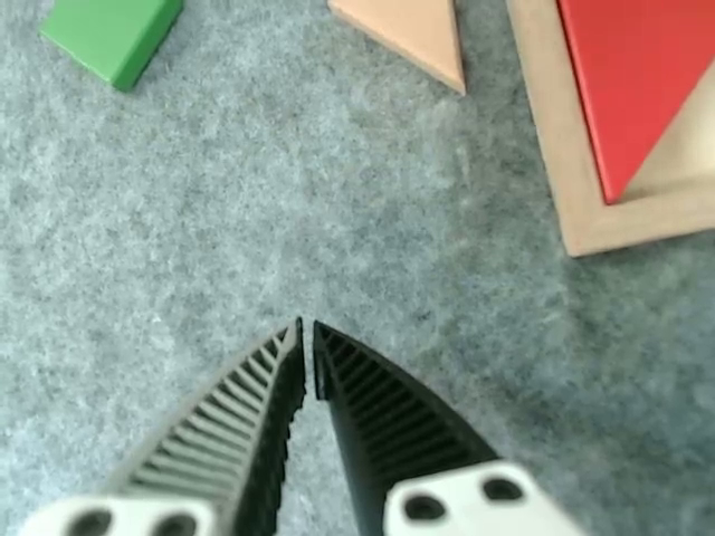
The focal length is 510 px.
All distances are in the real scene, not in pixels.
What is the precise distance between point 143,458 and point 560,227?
10.9 cm

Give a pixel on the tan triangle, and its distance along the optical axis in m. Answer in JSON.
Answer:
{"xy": [409, 34], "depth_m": 0.137}

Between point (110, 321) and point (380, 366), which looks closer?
point (380, 366)

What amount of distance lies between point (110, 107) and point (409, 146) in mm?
99

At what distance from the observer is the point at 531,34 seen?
0.126 metres

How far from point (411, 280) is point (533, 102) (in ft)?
0.183

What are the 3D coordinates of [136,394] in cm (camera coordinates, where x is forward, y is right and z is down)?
(16.3, -6.8, 4.1)

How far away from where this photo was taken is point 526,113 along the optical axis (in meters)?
0.134

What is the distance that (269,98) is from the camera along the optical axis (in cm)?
15.4

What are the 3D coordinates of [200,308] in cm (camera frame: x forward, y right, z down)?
(15.7, -4.6, 1.3)

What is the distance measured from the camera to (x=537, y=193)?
13.3cm

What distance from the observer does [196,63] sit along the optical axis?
0.530ft

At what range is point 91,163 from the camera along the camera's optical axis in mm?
166

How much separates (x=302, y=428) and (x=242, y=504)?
0.074m

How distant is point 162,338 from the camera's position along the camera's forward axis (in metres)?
0.160

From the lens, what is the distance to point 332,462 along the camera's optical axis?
14.5 centimetres

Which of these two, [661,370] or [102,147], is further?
[102,147]
